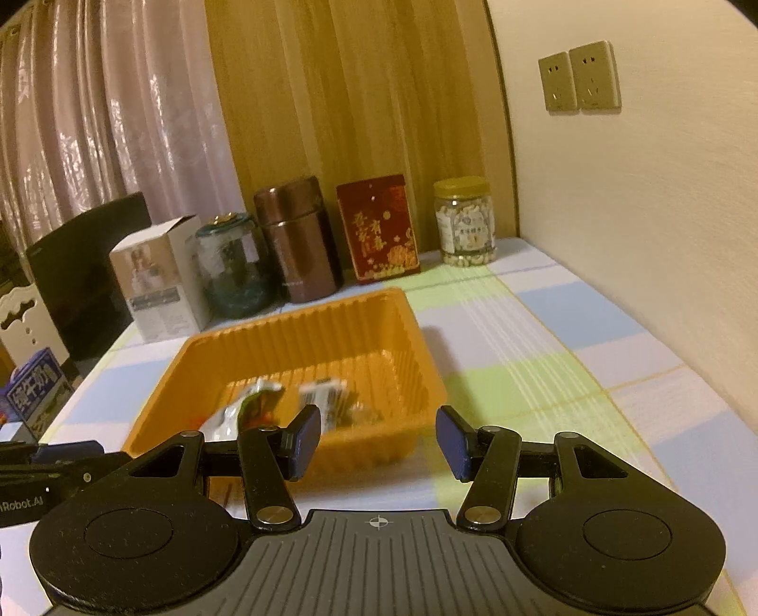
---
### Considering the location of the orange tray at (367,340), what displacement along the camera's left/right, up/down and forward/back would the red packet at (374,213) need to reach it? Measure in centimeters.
0.7 cm left, then 18.9 cm down, then 12.1 cm back.

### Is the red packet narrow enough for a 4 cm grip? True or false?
False.

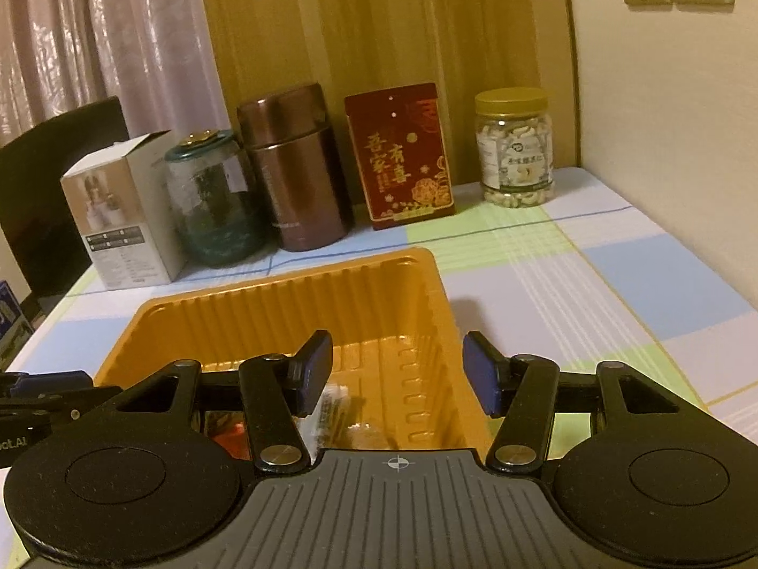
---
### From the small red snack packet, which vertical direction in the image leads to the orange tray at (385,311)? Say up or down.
Down.

